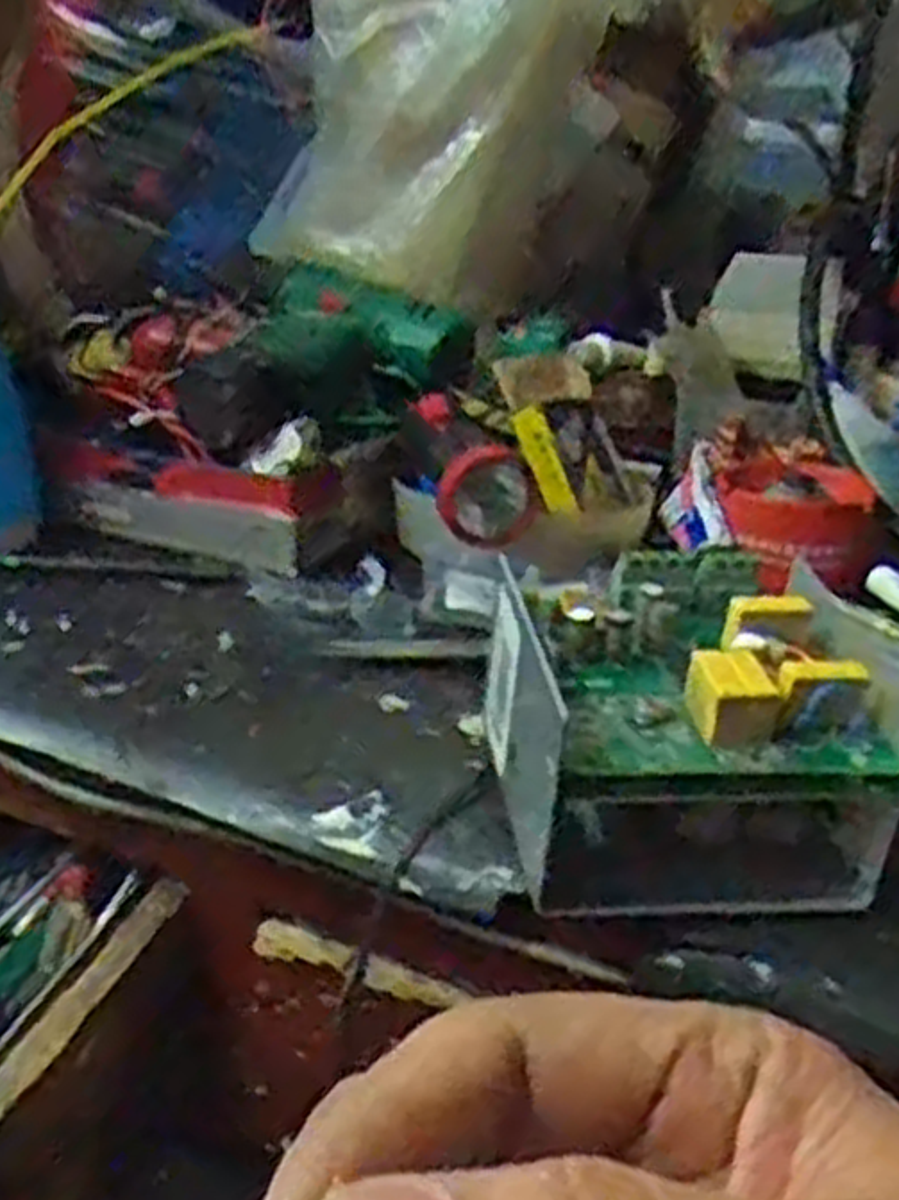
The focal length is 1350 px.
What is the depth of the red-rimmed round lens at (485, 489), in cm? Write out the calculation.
Opposite edges: (485, 441), (485, 549)
Real size ~ 5.0 cm
Apparent size = 549 - 441 = 108 px
Depth = focal length * real size / apparent size = 1350 * 5.0 / 108 = 62.5 cm
